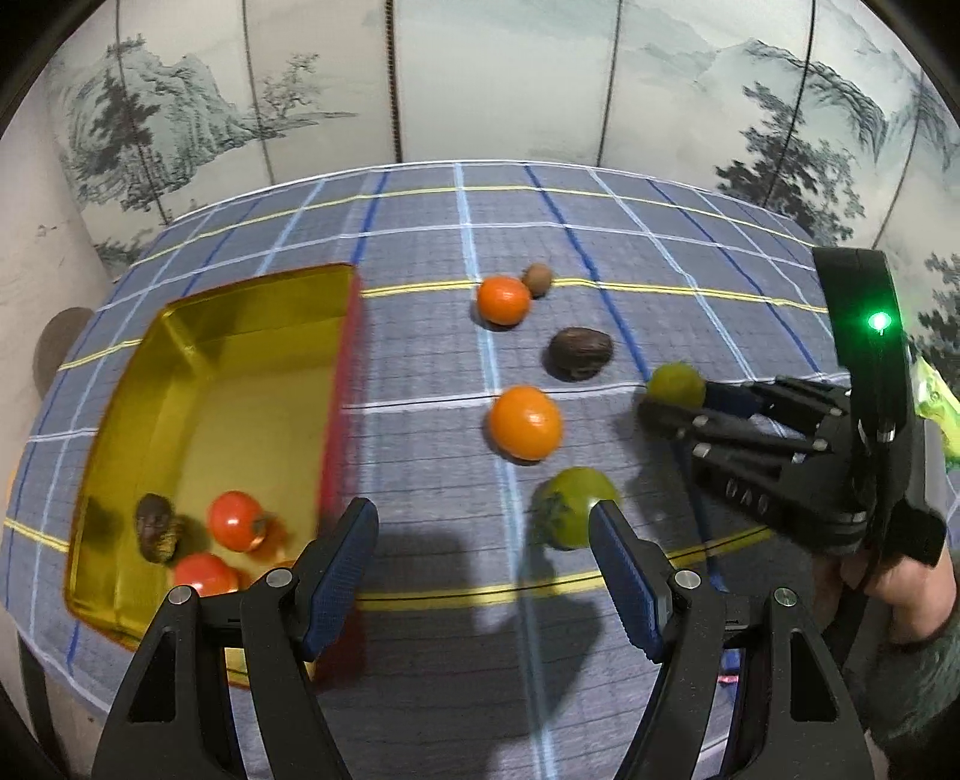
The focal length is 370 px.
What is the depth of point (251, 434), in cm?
19.7
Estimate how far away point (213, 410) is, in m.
0.20
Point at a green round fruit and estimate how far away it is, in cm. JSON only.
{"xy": [564, 502], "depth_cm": 14.9}
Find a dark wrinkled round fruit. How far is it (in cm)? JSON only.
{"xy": [578, 353], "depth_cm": 20.4}
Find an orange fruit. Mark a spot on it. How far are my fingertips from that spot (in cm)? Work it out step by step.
Where the fingertips would meet: at (480, 502), depth: about 13.1 cm
Orange fruit: at (525, 423), depth: about 17.3 cm
Ahead = object depth - fingertip depth = 17.3 - 13.1 = 4.2 cm
Right of the fingertips: about 2.1 cm
Down from the fingertips: about -2.7 cm
Total distance = sqrt(ahead^2 + right^2 + down^2) = sqrt(4.2^2 + 2.1^2 + (-2.7)^2) = 5.4 cm
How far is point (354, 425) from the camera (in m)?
0.20
